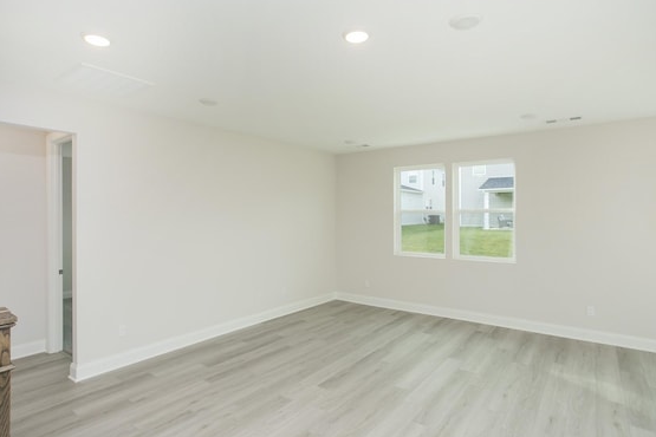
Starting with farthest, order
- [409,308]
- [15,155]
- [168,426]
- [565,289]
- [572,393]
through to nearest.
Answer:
[409,308], [565,289], [15,155], [572,393], [168,426]

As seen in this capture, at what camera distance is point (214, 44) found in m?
2.37

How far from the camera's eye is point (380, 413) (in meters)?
2.95

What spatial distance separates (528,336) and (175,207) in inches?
183

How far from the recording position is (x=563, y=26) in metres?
2.19

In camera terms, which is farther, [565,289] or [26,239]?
[565,289]

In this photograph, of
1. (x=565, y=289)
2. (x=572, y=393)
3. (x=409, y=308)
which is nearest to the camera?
(x=572, y=393)

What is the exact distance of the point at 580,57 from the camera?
103 inches

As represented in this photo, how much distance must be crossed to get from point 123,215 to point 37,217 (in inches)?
48.0

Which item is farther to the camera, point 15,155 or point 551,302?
point 551,302

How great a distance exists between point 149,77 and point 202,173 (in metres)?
1.69

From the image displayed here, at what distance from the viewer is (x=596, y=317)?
183 inches

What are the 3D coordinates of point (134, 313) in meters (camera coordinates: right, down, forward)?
(-2.05, 1.00, 3.88)

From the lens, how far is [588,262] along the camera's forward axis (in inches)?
184

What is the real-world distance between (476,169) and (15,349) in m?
6.19

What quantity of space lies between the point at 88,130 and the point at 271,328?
3.19 meters

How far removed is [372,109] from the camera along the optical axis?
3892mm

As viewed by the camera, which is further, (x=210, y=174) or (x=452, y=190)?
(x=452, y=190)

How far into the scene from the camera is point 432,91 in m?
3.34

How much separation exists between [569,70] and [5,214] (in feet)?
18.0

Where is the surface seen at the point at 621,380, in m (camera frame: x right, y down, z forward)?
(2.73, 1.51, 3.57)

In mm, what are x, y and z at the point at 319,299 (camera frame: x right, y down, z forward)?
(-150, 1396, 6462)

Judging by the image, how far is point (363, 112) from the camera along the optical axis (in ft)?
13.2
